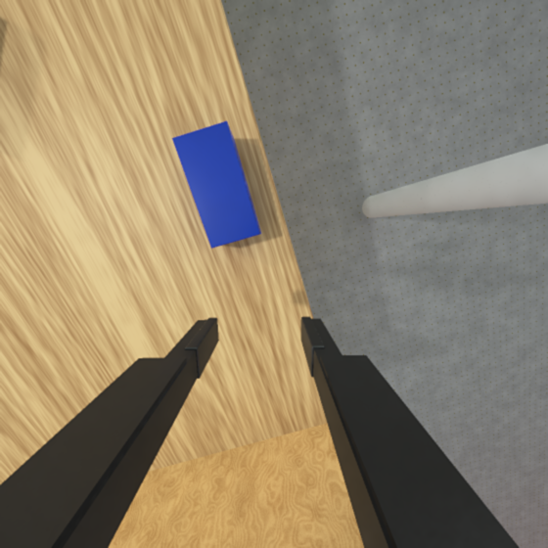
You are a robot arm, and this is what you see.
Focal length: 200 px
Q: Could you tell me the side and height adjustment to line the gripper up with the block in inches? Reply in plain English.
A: 1.8 inches left and 4.8 inches up.
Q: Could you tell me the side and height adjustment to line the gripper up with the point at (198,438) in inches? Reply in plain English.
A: 4.5 inches left and 10.2 inches down.
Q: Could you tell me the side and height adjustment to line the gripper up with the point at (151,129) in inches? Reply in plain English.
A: 4.9 inches left and 7.4 inches up.
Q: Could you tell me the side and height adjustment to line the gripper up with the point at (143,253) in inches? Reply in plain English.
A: 6.1 inches left and 1.9 inches up.
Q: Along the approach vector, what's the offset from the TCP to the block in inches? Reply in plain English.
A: 2.8 inches along the approach axis.
